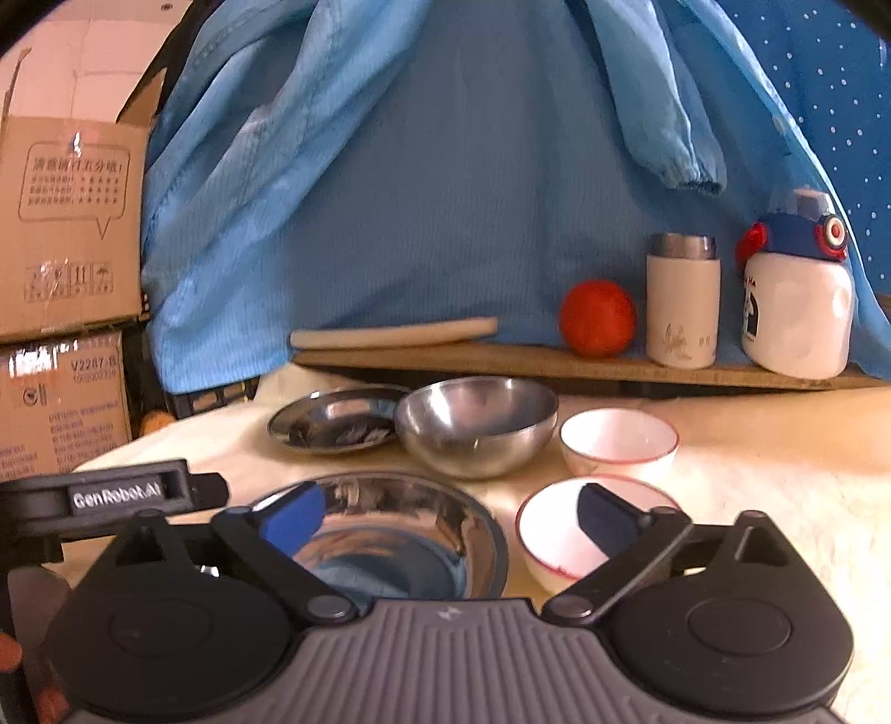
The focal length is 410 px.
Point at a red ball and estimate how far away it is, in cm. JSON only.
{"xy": [598, 315], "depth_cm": 35.0}
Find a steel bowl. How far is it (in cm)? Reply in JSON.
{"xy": [468, 446], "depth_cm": 27.8}
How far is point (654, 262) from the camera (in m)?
0.316
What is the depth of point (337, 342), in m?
0.451
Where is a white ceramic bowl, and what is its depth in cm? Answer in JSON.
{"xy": [632, 443], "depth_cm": 32.0}
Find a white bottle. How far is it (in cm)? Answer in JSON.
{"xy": [682, 265], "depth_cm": 29.8}
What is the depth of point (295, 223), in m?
0.420
